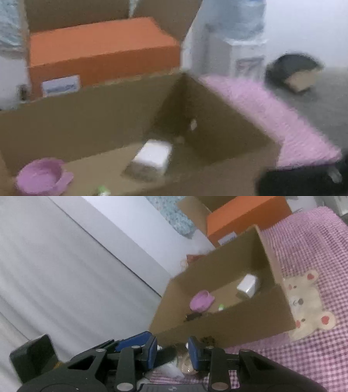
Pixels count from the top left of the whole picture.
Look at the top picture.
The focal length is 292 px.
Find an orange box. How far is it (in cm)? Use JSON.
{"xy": [102, 54], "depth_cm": 70.7}
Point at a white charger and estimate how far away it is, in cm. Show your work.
Position in the image: (149, 158)
Endpoints: (142, 179), (157, 140)
Span in pixels = sqrt((157 - 142)^2 + (179 - 140)^2) = 42 px
Actual span ≈ 6.2 cm
Depth = focal length * actual span / span in pixels = 292 * 6.2 / 42 = 43.1 cm
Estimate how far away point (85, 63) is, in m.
0.696
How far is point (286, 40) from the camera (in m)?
1.893
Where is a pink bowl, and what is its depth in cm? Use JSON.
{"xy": [41, 177], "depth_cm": 38.2}
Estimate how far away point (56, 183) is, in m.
0.355
